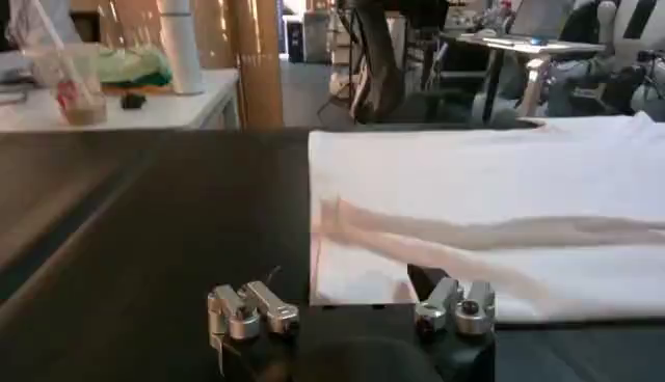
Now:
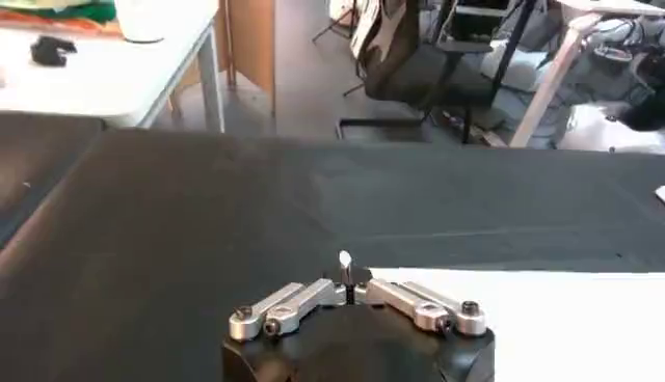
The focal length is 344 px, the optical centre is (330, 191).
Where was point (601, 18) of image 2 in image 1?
[552, 58]
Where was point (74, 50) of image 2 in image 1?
[145, 100]
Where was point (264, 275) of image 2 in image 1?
[283, 178]
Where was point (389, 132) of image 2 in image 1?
hidden
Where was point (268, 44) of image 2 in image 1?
[278, 113]
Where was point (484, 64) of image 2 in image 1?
[473, 116]
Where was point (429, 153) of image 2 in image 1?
[392, 127]
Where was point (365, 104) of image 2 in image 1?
hidden
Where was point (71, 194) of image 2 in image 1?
[161, 158]
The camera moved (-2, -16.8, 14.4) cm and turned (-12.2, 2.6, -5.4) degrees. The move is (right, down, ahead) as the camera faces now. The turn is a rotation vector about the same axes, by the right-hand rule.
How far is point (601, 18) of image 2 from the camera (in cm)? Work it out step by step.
In image 1: (552, 58)
Lens distortion: small
Corrected for the turn = (552, 58) rotated by (12.2, -2.6, 5.4) degrees = (568, -6)
Parallax in x = 568 - 601 = -33 px
Pixels from centre = 568 - 330 = 238 px
Depth = (focal length · move right - pixels from centre · move ahead) / parallax = (344 · (-2) - 238 · 14.4) / (-33) = (-688 - 3427.2) / (-33) = -4115.2 / (-33) = 124.7 cm
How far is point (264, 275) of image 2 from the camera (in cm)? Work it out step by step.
In image 1: (283, 178)
Lens distortion: small
Corrected for the turn = (283, 178) rotated by (12.2, -2.6, 5.4) degrees = (270, 97)
Parallax in y = 97 - 275 = -178 px
Pixels from centre = 97 - 191 = -94 px
Depth = (focal length · move down - pixels from centre · move ahead) / parallax = (344 · (-16.8) - (-94) · 14.4) / (-178) = (-5779.2 - (-1353.6)) / (-178) = -4425.6 / (-178) = 24.9 cm
